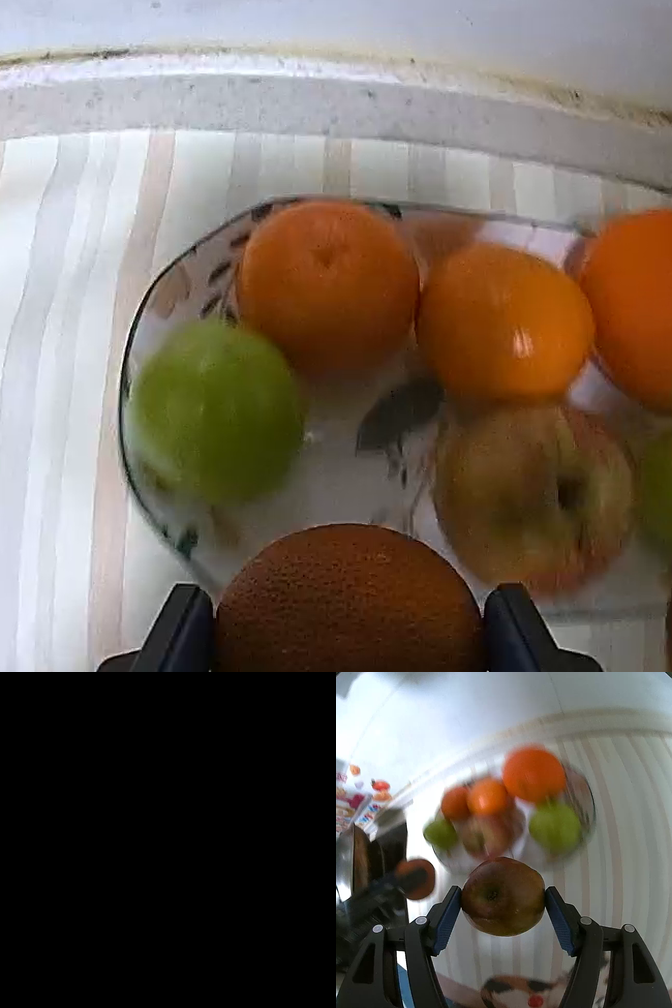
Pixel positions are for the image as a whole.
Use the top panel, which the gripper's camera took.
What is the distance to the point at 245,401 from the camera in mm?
180

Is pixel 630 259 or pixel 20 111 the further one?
pixel 20 111

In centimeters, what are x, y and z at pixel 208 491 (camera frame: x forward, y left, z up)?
(18.4, 3.8, -4.6)

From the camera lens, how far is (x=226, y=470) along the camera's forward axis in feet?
0.593

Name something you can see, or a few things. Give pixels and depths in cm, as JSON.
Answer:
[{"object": "fruit plate", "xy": [175, 525], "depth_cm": 19.5}, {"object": "red-yellow apple", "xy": [533, 495], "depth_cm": 17.0}]

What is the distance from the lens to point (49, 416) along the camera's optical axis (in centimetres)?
23.1

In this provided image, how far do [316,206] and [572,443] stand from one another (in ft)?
0.377

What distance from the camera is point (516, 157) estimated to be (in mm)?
303

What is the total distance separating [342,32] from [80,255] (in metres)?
0.146

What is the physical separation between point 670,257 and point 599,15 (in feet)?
0.362

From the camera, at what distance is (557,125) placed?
0.920 feet

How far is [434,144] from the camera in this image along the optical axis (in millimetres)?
299

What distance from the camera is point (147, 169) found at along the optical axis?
27.7 centimetres

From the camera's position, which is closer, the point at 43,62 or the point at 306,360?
the point at 306,360

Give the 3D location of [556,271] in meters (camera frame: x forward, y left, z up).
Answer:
(0.217, -0.078, 0.025)

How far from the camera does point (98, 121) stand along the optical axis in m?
0.275

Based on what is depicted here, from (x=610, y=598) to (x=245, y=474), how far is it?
148 millimetres

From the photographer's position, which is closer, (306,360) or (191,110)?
(306,360)
